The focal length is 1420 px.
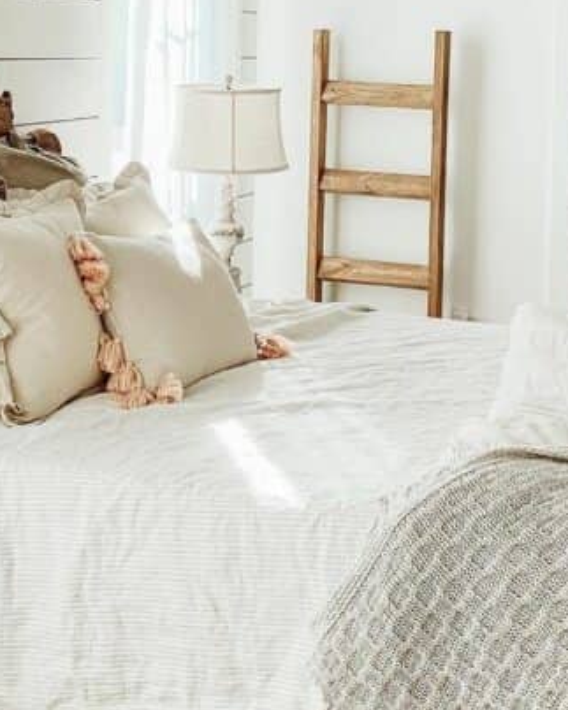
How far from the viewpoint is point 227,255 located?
3681mm

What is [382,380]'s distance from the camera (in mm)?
2857

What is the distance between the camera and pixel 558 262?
4.53 m

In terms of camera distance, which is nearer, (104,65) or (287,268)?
(104,65)

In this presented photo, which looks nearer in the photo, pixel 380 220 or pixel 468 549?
pixel 468 549

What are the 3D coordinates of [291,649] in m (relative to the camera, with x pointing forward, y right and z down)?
(2.04, 0.01, 0.40)

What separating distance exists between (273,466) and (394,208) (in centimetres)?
257

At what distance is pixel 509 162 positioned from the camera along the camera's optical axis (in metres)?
4.55

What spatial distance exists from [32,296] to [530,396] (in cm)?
90

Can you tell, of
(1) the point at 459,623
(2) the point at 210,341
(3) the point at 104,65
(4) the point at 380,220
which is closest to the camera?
(1) the point at 459,623

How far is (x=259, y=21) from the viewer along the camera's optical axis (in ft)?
15.6

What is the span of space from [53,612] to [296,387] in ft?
2.58

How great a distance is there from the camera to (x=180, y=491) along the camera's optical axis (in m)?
2.15

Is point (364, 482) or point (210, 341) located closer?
point (364, 482)

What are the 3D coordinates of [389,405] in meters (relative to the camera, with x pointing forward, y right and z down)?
(2.66, 0.19, 0.09)

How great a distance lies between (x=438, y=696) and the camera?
73.4 inches

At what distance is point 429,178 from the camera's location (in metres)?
4.57

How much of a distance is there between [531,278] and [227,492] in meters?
2.64

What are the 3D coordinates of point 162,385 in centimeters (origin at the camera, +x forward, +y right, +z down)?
(264, -22, 5)

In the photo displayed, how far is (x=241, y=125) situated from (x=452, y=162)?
1.20m

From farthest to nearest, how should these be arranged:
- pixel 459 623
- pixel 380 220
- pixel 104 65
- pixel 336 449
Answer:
pixel 380 220 > pixel 104 65 > pixel 336 449 > pixel 459 623

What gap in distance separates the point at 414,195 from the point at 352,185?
9.0 inches

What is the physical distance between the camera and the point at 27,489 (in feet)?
7.21
